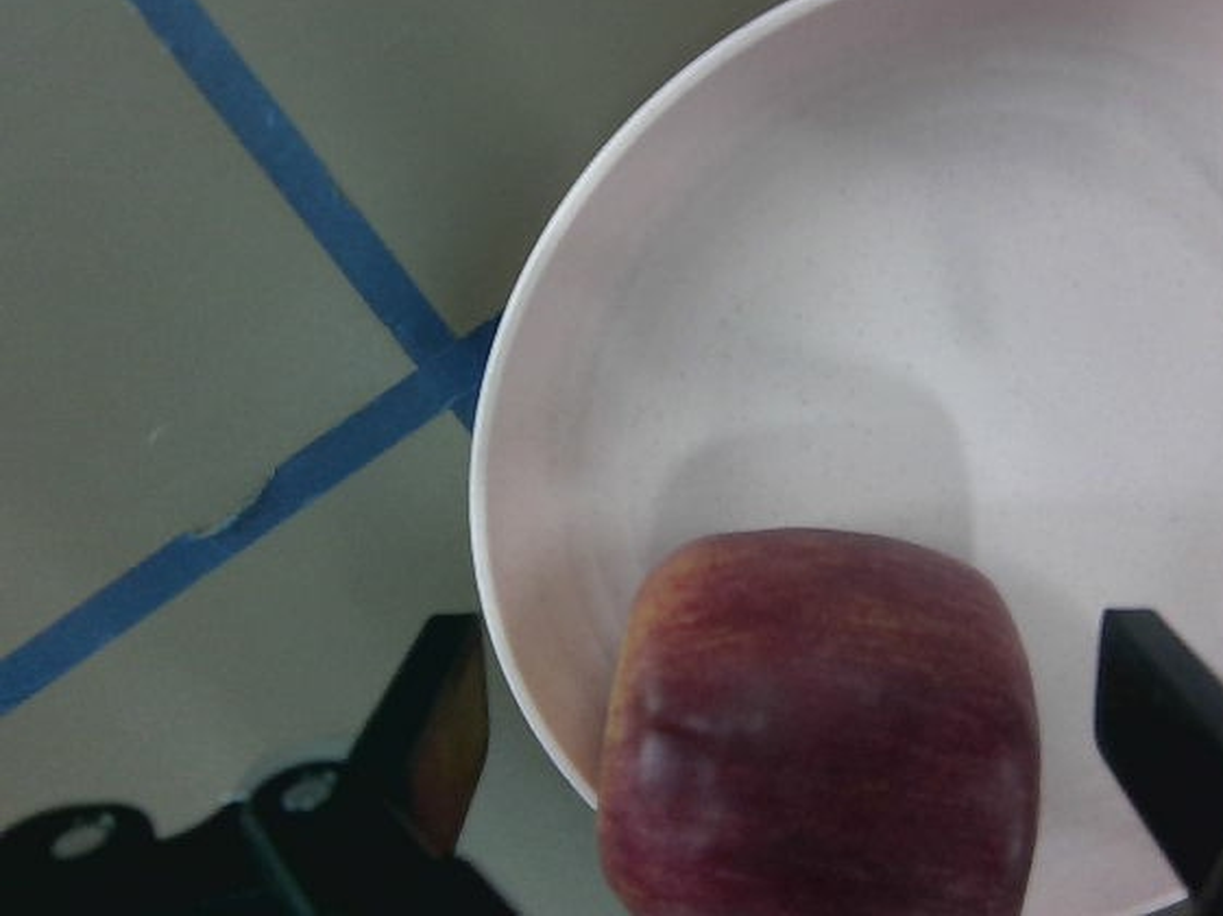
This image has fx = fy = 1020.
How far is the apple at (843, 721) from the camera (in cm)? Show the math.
Actual span ≈ 6.6 cm
Opposite edges: (607, 721), (1036, 721)
Span in pixels = 1036 - 607 = 429 px
Depth = focal length × actual span / span in pixels = 1020 × 6.6 / 429 = 15.7 cm
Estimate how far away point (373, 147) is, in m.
0.189
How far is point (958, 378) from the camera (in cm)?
20.3
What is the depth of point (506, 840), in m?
0.231
